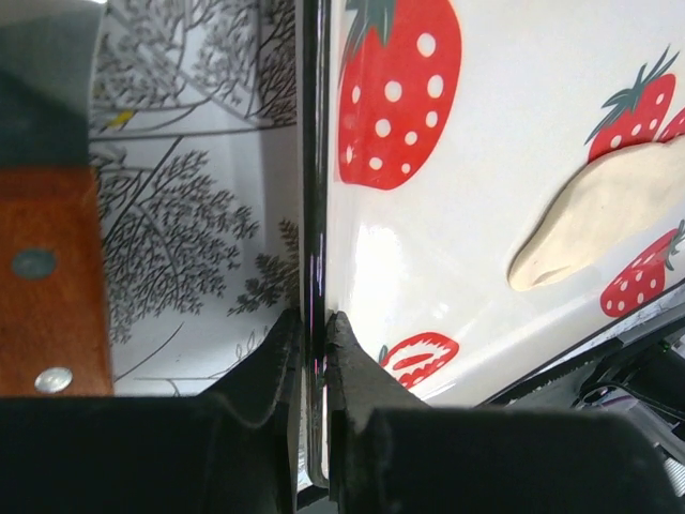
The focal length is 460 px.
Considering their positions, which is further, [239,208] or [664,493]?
[239,208]

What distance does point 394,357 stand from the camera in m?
0.209

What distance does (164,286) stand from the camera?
0.373 ft

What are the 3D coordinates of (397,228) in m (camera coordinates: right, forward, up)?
(0.018, 0.152, 0.009)

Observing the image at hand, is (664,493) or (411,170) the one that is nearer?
(664,493)

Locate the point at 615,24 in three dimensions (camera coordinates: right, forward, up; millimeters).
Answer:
(86, 149, 73)

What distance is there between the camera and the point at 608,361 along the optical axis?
1.493 feet

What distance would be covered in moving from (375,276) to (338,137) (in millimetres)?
61

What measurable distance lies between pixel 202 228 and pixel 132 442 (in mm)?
83

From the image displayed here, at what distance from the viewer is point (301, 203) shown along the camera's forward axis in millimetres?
122

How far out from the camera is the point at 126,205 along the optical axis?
9.5 centimetres

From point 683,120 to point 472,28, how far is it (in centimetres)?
16.5

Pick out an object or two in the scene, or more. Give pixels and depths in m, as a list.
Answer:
- wooden handle (23, 277): 0.077 m

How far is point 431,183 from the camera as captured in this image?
148 millimetres

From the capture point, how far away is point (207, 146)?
97 millimetres

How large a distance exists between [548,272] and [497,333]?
0.149 feet

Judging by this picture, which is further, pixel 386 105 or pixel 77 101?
pixel 386 105

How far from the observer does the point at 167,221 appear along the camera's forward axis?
0.338 feet
